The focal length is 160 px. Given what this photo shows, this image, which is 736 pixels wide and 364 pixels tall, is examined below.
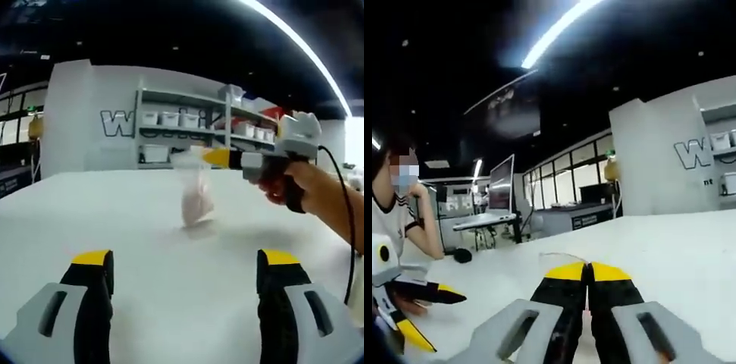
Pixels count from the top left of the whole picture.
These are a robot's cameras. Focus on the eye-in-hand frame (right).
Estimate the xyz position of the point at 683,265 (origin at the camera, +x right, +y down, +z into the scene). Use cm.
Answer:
(26.9, 18.1, 22.6)

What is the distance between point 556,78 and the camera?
7.265 ft

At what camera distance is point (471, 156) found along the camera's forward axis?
0.79 meters

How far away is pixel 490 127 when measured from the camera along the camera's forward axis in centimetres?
71.8

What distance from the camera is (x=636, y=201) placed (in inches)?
99.27

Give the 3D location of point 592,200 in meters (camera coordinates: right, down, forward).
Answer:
(0.768, 0.375, 3.153)

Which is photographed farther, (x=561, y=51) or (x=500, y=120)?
(x=561, y=51)

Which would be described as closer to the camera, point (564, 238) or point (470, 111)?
point (564, 238)

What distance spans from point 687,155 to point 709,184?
58.5cm

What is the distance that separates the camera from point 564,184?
16.331 feet

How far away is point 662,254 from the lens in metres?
0.32

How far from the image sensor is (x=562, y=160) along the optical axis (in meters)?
5.09

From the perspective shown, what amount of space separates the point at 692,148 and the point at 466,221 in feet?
9.22

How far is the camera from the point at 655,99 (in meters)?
2.20

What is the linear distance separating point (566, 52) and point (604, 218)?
2642mm

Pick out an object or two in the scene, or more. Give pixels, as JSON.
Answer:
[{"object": "wide white table", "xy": [726, 258]}, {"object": "person", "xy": [384, 205]}]

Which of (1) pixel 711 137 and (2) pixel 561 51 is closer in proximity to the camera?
(1) pixel 711 137

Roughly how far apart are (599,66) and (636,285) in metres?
2.66
